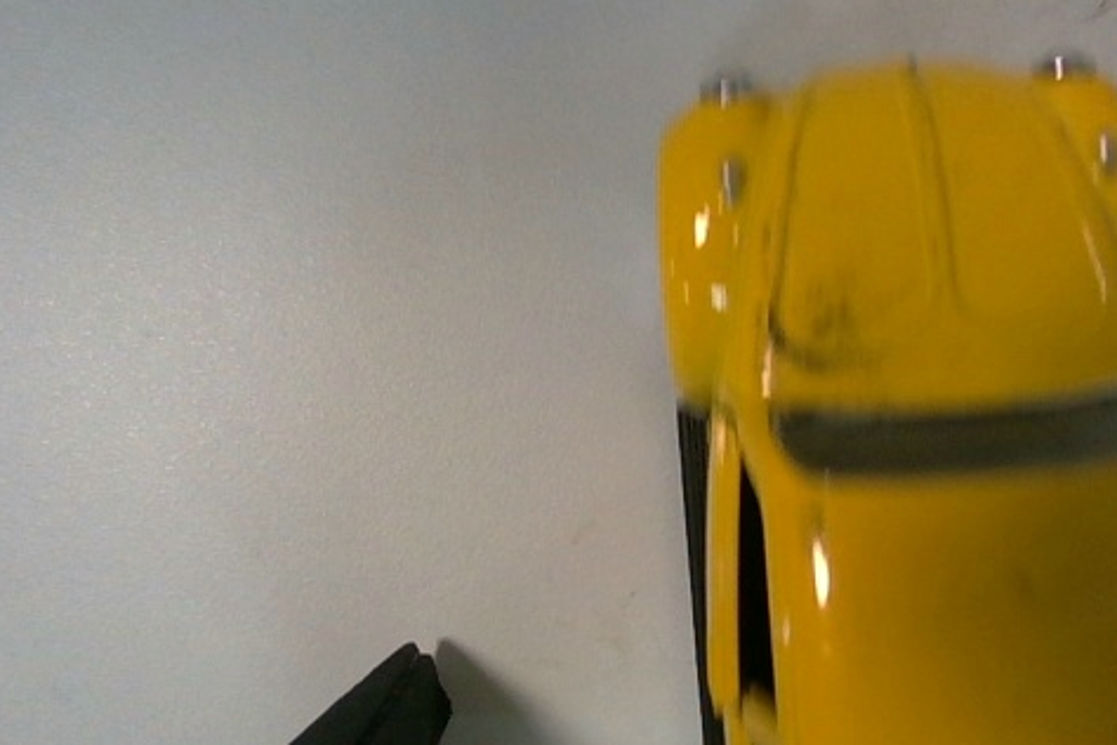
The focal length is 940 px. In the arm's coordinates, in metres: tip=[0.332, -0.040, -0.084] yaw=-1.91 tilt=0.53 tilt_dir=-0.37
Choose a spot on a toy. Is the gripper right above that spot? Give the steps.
Toy: at (950, 559)
Spot straight below the gripper: (767, 662)
Offset right in the image ≈ 0.010 m
Offset up in the image ≈ 0.015 m
Image right, in the arm's axes = (cos(yaw), sin(yaw)) = (cos(-1.91), sin(-1.91)) = (-0.333, -0.943)
Image up, in the arm's axes = (-sin(yaw), cos(yaw)) = (0.943, -0.333)
Move = offset right × image right + offset up × image up = 0.010 × (-0.333, -0.943) + 0.015 × (0.943, -0.333) = (0.011, -0.014) m
Goal = tip + move = (0.332, -0.040) + (0.011, -0.014) = (0.343, -0.054) m
Length of the move = √(0.011² + (-0.014)²) = 0.018 m
Lined up (within 0.02 m)? 0.018 < 0.02, so yes
